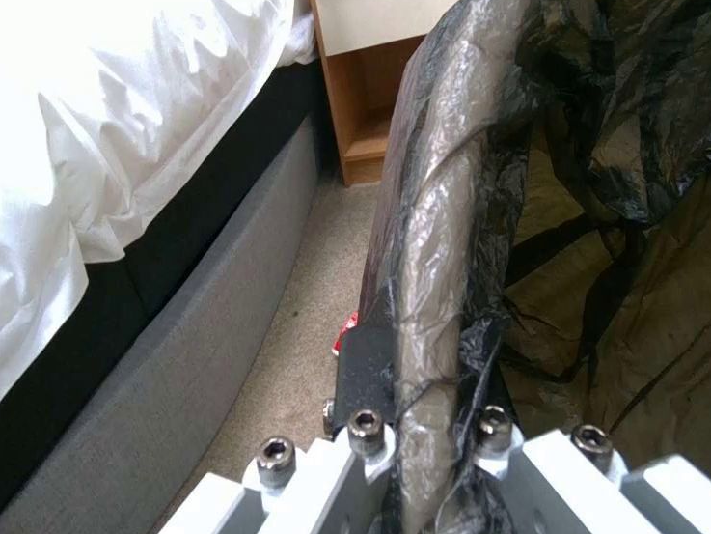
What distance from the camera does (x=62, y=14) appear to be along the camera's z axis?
500 mm

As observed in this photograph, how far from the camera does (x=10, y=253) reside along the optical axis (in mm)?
368

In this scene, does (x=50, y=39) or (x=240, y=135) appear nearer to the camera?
(x=50, y=39)

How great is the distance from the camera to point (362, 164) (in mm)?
1202

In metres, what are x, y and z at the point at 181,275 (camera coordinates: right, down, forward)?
(-0.236, 0.009, 0.644)

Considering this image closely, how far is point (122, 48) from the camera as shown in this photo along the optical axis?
0.554 metres

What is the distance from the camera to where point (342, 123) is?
115.8 cm

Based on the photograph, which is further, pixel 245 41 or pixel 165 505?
pixel 245 41

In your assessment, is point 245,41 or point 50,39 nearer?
point 50,39

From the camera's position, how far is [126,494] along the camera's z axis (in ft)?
1.784

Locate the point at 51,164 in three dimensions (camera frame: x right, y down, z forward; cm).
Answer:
(-26.4, -6.7, 41.3)

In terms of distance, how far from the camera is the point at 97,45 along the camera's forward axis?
20.83 inches

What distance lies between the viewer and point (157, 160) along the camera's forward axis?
1.904ft

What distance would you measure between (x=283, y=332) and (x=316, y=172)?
368 millimetres

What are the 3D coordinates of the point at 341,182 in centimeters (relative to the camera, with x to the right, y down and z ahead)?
(-3.3, -16.0, 118.8)

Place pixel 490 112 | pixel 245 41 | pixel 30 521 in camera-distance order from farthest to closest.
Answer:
1. pixel 245 41
2. pixel 30 521
3. pixel 490 112

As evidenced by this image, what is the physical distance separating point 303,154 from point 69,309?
622mm

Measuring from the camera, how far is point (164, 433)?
584 mm

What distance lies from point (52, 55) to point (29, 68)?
3.7 centimetres

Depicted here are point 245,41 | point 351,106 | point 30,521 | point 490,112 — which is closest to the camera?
point 490,112

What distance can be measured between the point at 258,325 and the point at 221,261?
0.123 m

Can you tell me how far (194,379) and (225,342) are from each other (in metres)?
0.068

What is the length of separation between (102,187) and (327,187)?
0.728 meters
